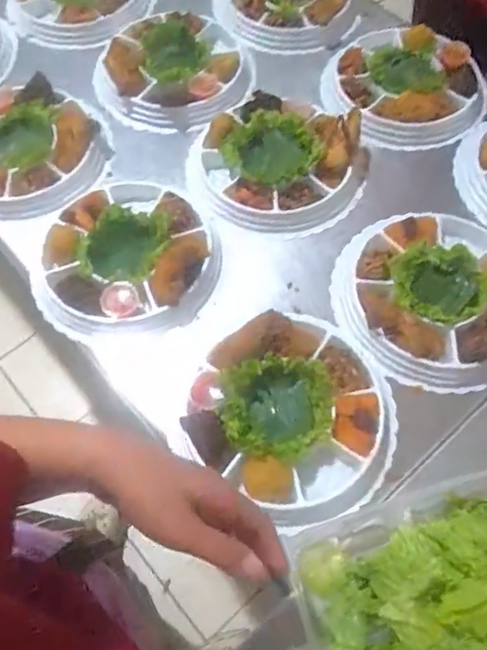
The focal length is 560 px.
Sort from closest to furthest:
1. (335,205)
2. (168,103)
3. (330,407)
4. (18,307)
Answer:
1. (330,407)
2. (335,205)
3. (168,103)
4. (18,307)

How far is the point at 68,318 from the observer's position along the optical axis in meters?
0.625

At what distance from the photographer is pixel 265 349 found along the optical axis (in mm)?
568

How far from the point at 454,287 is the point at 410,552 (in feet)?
1.000

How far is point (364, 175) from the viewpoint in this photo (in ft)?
2.334

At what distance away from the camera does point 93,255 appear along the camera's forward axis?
650 mm

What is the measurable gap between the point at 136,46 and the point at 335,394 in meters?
0.569

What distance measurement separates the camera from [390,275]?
24.77 inches

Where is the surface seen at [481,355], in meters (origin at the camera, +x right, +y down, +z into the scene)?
(0.246, 0.032, 0.573)

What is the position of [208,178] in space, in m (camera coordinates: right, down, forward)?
(-0.044, -0.185, 0.711)

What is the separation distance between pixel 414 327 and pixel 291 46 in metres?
0.503

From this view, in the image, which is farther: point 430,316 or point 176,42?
point 176,42

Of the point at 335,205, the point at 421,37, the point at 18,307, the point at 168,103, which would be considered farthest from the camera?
the point at 18,307

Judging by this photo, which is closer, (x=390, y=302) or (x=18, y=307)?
(x=390, y=302)

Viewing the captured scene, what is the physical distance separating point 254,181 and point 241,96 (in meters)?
0.177

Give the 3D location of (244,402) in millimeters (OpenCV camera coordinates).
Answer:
(1, 78, 554)

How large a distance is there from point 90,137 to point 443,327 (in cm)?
49.0

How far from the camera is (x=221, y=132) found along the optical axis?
2.384 ft

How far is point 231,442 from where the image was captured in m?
0.530

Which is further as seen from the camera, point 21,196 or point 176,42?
point 176,42

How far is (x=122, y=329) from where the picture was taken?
0.615 metres

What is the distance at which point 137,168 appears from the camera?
0.827 metres

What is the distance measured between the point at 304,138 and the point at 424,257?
22.1 centimetres
